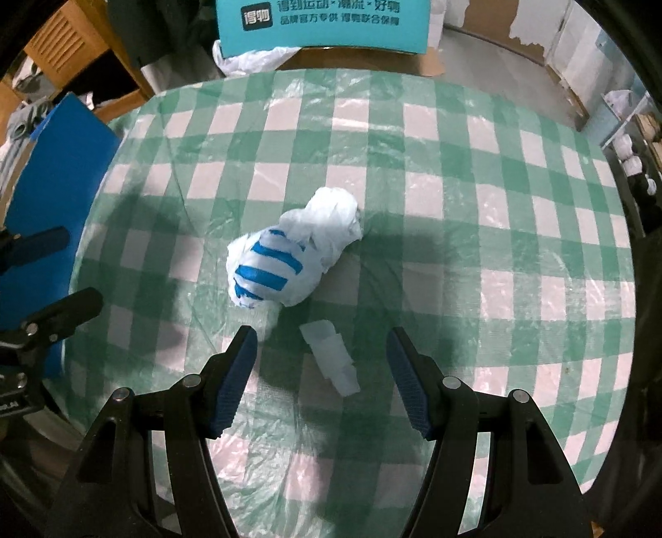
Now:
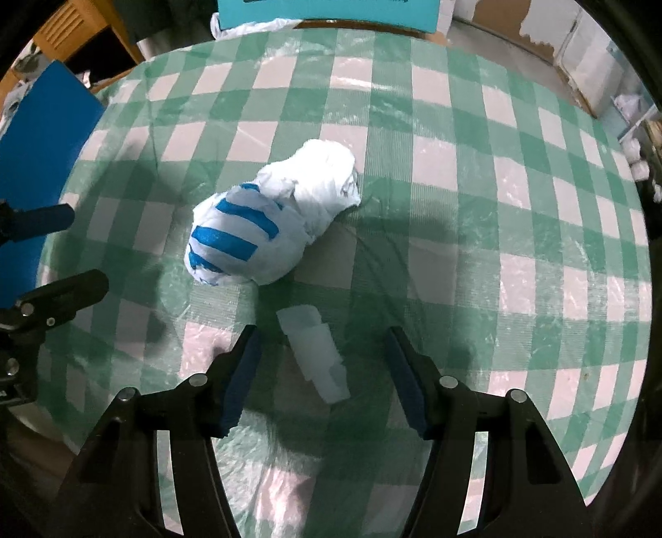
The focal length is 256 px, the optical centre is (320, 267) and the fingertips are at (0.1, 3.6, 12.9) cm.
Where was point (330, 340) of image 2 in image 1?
[343, 346]
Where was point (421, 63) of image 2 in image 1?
[411, 100]
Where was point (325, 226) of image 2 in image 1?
[335, 259]
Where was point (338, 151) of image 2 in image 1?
[344, 197]
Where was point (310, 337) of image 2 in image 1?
[327, 345]
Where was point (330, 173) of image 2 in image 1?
[338, 217]
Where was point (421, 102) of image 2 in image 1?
[412, 139]
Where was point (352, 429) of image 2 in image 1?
[361, 417]
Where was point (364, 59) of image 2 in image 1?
[361, 99]
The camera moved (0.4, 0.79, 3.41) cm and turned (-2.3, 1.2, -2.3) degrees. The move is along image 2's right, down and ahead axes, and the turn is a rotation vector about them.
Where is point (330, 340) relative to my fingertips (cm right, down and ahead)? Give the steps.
Match in image 1: (343, 346)
Lens distortion: small
Corrected for the turn = (343, 346) rotated by (2.3, -1.2, 2.3) degrees = (334, 336)
Shift in x = 334 - 330 = 4 px, too small to triangulate
Depth by eye ~ 11.2 cm
Right of the camera = (x - centre x) * depth / focal length = (330 - 320) * 11.2 / 256 = 0.4 cm
Down from the camera = (y - centre y) * depth / focal length = (340 - 267) * 11.2 / 256 = 3.2 cm
Offset = (right, down, depth) - fingertips = (0.4, 3.2, 11.2) - (0.1, 3.6, 12.9) = (0.3, -0.4, -1.7) cm
If I closed now, would that point be between the fingertips? yes
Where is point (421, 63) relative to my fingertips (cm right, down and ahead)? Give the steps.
Match in image 1: (411, 100)
Lens distortion: too large to triangulate
Depth by eye ~ 13.9 cm
Right of the camera ~ 7.8 cm
Down from the camera ~ -15.7 cm
Offset = (right, down, depth) - fingertips = (7.8, -15.7, 13.9) - (0.1, 3.6, 12.9) = (7.7, -19.3, 1.0) cm
If I closed now, would that point be between the fingertips? no
